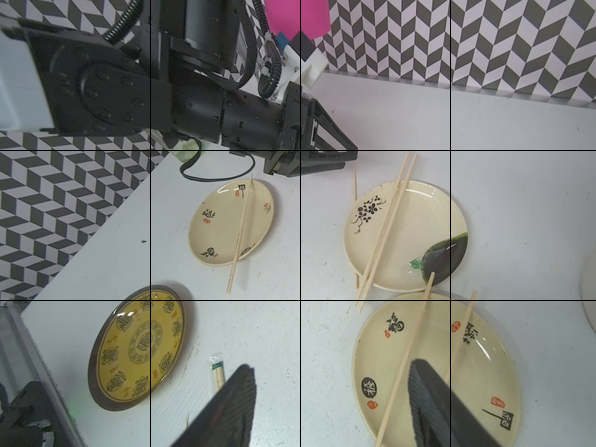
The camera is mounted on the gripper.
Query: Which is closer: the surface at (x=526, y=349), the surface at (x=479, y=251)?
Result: The surface at (x=526, y=349).
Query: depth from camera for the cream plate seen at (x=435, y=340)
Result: ~25.6cm.
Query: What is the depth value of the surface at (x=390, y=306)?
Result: ~28.2cm.
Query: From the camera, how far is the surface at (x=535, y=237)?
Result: ~28.2cm.
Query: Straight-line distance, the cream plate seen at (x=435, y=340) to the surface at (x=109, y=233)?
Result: ~59.5cm.
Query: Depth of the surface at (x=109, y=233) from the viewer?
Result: ~52.3cm.
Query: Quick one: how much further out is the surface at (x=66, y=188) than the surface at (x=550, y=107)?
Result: ~17.2cm.
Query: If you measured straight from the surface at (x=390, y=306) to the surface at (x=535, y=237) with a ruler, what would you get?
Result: ~19.3cm.
